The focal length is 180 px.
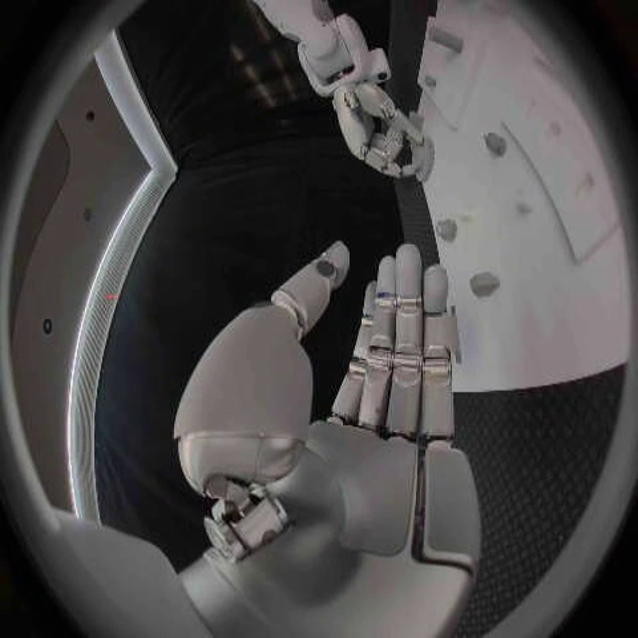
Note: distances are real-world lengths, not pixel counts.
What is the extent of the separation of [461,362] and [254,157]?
1.414 metres

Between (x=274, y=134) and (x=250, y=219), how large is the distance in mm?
691

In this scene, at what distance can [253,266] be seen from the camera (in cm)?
77.2

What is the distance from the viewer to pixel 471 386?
14.8 cm

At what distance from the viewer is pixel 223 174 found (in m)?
1.004

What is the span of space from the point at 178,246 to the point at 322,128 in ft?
3.772

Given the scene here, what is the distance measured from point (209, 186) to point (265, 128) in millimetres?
536

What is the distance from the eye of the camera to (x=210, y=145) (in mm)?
1045

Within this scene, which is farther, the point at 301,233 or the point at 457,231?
the point at 301,233

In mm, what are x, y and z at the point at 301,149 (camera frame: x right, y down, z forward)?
(-136, -898, 989)

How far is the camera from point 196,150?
3.439 ft

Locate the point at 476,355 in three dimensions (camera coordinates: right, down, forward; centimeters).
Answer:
(15.9, 3.0, 14.4)

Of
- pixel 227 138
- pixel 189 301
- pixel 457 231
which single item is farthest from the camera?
pixel 227 138

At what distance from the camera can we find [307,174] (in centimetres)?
91.1

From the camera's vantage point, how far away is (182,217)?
0.938 m

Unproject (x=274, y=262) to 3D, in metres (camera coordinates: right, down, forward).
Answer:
(-0.208, -0.202, 0.768)

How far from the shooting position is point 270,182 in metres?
0.921

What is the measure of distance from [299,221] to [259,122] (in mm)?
876

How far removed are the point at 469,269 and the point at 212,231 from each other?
1.111 metres

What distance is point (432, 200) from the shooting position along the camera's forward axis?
0.228 metres

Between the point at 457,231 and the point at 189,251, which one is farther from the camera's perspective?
the point at 189,251

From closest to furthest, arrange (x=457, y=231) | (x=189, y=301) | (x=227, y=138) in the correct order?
(x=457, y=231), (x=189, y=301), (x=227, y=138)
